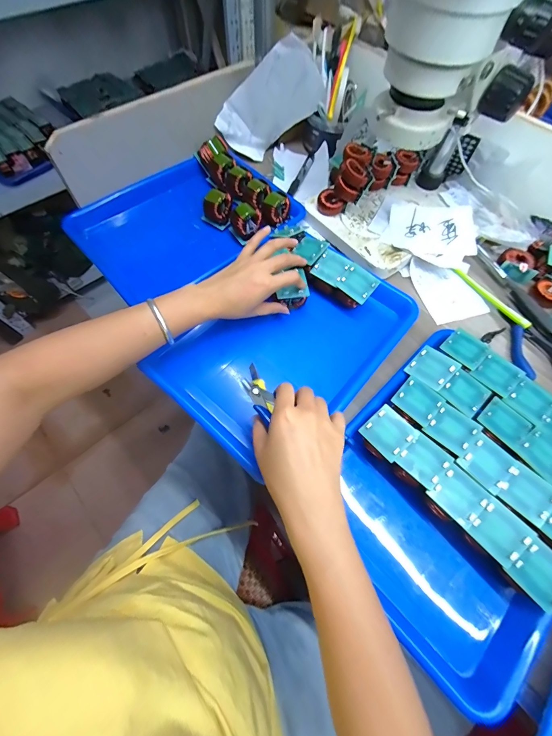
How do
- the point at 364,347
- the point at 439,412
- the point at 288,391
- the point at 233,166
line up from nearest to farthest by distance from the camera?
the point at 288,391, the point at 439,412, the point at 364,347, the point at 233,166

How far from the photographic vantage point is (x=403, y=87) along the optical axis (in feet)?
1.088

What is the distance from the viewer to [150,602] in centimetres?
30.6

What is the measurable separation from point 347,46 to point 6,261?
127.7cm

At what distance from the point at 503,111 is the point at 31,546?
4.972 feet

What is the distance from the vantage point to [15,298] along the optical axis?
3.785ft

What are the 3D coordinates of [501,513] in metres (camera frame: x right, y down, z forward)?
(0.220, 0.142, 0.292)

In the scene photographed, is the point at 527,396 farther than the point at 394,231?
No

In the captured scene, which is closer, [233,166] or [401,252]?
[401,252]

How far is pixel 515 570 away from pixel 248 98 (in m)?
0.775

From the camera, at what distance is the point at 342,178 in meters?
0.475

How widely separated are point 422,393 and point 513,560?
0.567 feet

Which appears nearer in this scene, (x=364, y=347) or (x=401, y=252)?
(x=364, y=347)

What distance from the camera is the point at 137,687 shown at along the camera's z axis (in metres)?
0.196

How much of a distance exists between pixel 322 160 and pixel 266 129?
126 millimetres

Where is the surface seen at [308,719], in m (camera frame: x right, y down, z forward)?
(0.038, 0.410, 0.348)

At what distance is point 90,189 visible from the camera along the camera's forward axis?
0.550 m

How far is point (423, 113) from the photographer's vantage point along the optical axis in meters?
0.356

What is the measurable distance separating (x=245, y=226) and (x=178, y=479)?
0.457 metres

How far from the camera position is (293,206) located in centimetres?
52.2

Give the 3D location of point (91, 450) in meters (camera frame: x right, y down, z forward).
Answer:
(-0.661, 0.296, 1.072)

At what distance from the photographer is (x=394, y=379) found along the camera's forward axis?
37.7cm

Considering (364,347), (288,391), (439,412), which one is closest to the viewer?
(288,391)
